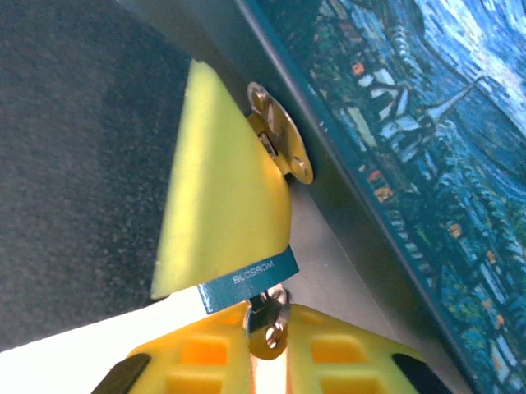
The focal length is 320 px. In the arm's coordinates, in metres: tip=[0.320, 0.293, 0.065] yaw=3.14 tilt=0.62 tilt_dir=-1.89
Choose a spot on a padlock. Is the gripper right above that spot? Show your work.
Padlock: pixel (268, 330)
Where the gripper would land: (268, 319)
Offset right in the picture: about -0.004 m
Offset up in the picture: about 0.002 m
Picture right, in the arm's axes = (cos(yaw), sin(yaw)) = (cos(3.14), sin(3.14)) = (-1.000, 0.002)
Picture up, in the arm's axes = (-sin(yaw), cos(yaw)) = (-0.002, -1.000)
Move = offset right * picture right + offset up * picture up = -0.004 * (-1.000, 0.002) + 0.002 * (-0.002, -1.000) = (0.004, -0.002) m
Target = tip + move = (0.320, 0.293) + (0.004, -0.002) = (0.324, 0.291) m
Distance to move = sqrt(0.004^2 + (-0.002)^2) = 0.004 m
Lined up (within 0.02 m)? 0.004 < 0.02, so yes
